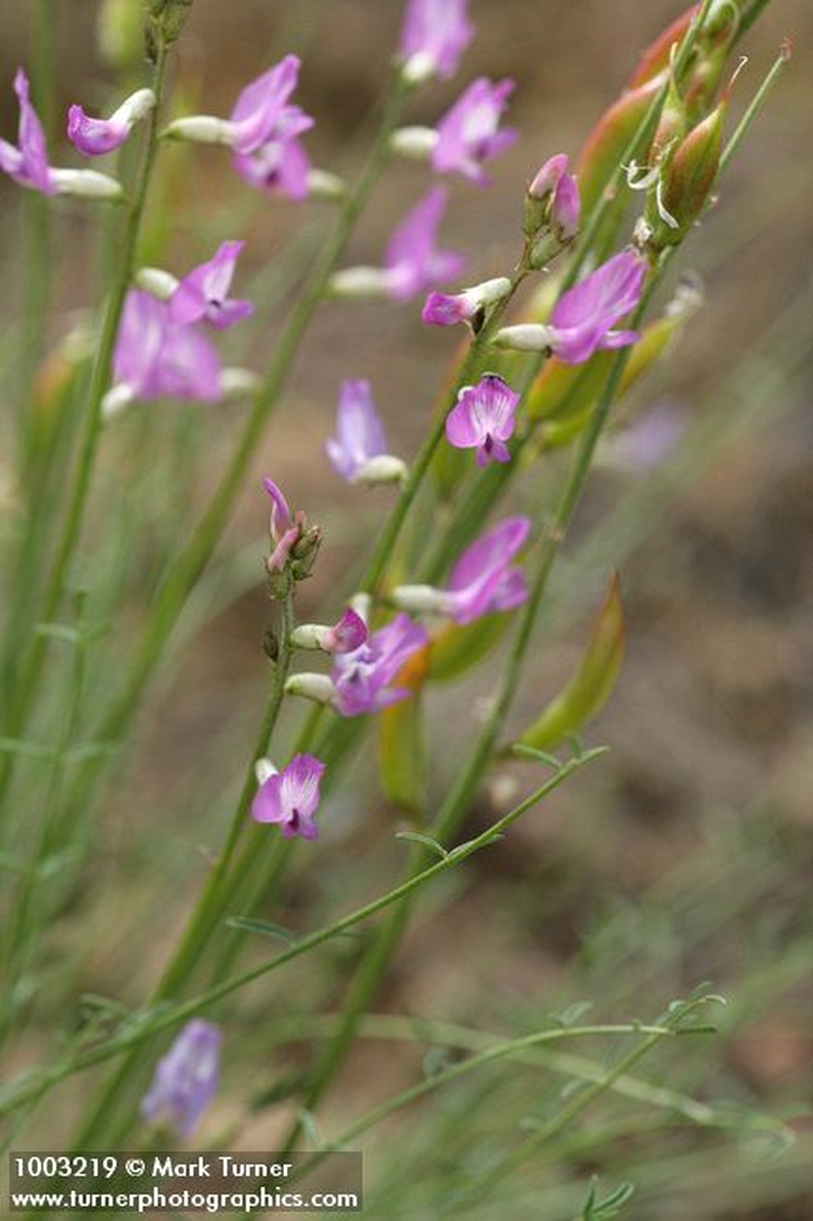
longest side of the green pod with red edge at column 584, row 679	2.2 centimetres
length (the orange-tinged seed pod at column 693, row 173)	1.5 centimetres
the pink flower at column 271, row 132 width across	0.9 centimetres
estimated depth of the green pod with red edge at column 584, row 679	28.4 centimetres
